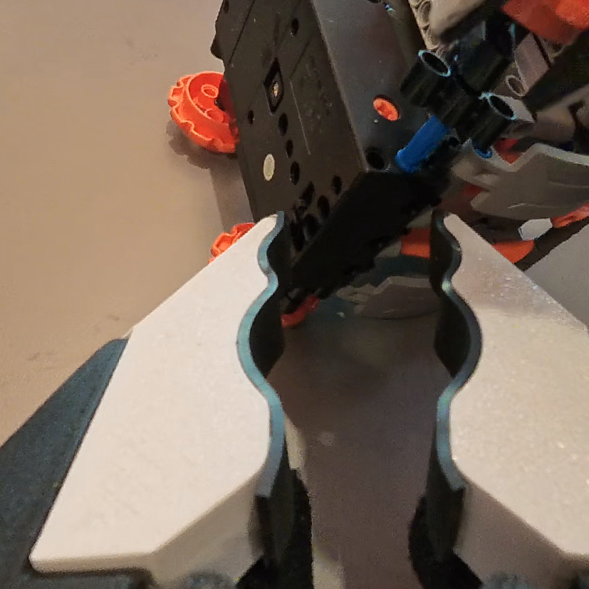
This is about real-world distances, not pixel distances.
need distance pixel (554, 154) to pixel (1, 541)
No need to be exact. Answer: 5 inches
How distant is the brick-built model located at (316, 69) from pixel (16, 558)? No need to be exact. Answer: 5 inches
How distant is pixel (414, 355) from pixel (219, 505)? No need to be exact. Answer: 6 inches
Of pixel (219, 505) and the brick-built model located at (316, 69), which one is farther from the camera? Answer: the brick-built model located at (316, 69)
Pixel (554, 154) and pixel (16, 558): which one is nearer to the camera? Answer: pixel (16, 558)
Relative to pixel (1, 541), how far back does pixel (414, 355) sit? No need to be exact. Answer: 5 inches
